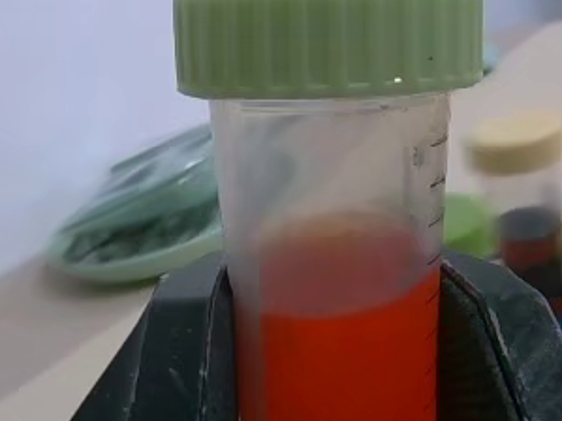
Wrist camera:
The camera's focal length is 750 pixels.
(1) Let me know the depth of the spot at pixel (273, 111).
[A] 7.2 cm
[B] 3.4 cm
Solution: A
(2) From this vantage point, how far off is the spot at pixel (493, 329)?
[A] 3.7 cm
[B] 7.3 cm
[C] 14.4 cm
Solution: B
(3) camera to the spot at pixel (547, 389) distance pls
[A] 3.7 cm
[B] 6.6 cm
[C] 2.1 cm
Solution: B
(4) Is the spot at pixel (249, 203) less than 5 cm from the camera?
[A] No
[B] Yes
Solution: A
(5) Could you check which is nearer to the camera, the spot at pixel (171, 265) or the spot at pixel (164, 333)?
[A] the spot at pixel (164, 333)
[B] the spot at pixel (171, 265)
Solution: A
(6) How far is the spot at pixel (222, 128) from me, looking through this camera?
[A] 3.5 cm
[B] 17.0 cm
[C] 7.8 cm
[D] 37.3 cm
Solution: C
